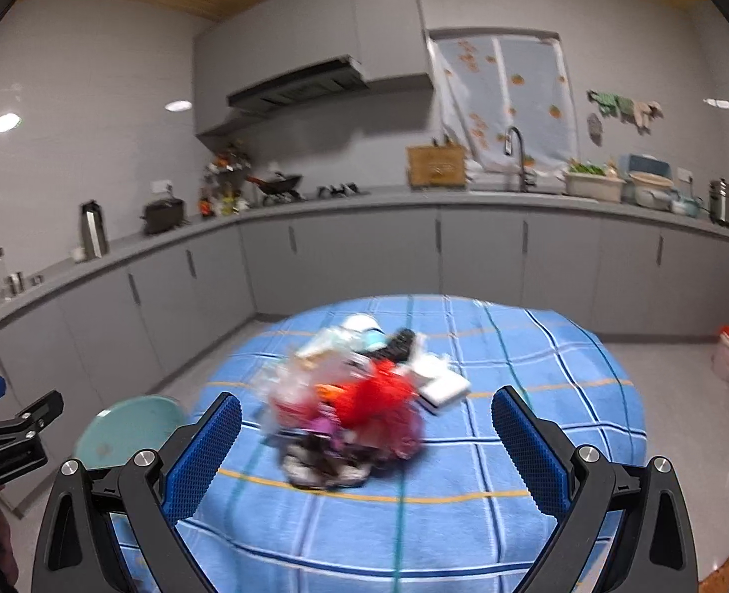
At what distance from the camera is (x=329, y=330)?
0.416m

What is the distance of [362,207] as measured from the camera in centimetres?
154.5

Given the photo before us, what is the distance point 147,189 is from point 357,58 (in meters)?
1.597

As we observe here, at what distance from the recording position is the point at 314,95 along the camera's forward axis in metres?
1.829

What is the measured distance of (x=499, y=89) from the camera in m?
1.578

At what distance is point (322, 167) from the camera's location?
6.861 ft

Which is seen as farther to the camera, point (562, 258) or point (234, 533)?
point (562, 258)

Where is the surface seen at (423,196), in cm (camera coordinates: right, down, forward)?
(28.4, -48.1, 141.0)

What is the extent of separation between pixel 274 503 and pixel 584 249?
159.2 cm

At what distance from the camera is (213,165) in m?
2.069

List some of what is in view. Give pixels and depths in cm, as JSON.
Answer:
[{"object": "table", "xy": [569, 389], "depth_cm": 32.2}]

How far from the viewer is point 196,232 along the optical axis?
151.9cm

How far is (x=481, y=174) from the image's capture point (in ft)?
5.839

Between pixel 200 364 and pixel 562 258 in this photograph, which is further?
pixel 200 364

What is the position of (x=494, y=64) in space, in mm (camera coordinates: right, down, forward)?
(879, -1580, 1519)

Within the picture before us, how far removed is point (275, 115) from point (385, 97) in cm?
88.3

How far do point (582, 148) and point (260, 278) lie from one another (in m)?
2.325

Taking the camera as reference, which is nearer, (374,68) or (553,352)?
(553,352)
